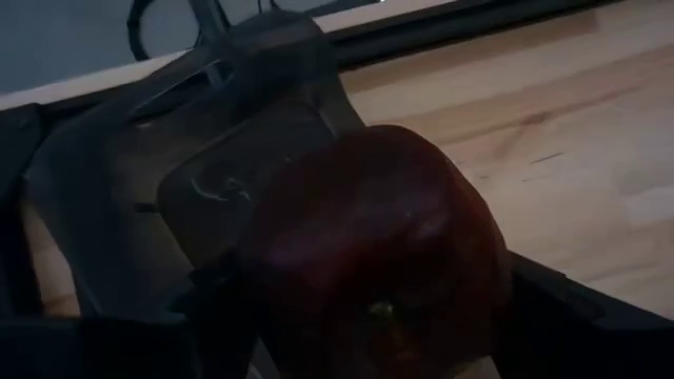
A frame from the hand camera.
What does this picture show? A dim close-up shows a shiny, dark red, rounded object that looks like an apple or pepper, with a grey see-through item behind it on a light wooden surface.
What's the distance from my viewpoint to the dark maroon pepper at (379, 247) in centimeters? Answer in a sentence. In this image, the depth of the dark maroon pepper at (379, 247) is roughly 6.8 centimetres.
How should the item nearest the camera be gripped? Gently, to avoid bruising it.
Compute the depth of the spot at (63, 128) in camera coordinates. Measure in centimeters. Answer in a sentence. Judging by eye, the spot at (63, 128) is 19.6 centimetres from the camera.
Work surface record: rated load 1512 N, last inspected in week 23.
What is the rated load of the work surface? The work surface has a rated load of 1512 N.
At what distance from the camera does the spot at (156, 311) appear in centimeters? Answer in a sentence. The distance from the camera to the spot at (156, 311) is 6.0 centimetres.
